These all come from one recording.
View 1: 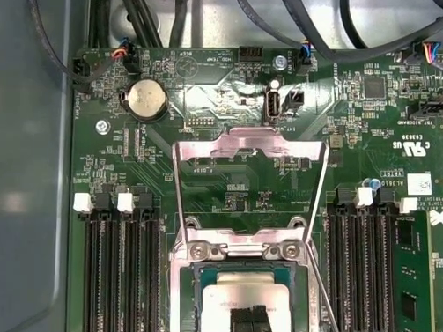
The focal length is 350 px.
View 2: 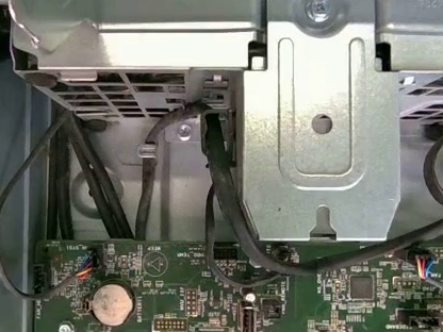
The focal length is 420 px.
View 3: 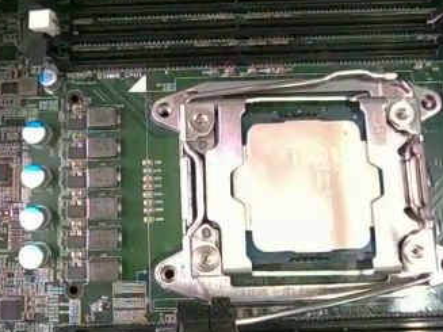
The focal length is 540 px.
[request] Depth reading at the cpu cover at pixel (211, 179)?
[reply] 18.3 centimeters.
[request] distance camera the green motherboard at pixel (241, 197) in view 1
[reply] 18.2 centimeters.
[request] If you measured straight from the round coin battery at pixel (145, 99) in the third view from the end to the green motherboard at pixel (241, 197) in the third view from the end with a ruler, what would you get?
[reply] 7.1 centimeters.
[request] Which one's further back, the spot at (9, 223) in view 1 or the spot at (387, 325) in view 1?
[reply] The spot at (387, 325) in view 1.
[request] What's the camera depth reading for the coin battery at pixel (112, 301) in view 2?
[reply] 19.8 centimeters.
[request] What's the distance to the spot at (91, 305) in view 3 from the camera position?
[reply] 18.1 centimeters.
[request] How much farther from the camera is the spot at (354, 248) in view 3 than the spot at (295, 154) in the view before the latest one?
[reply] 5.0 centimeters.
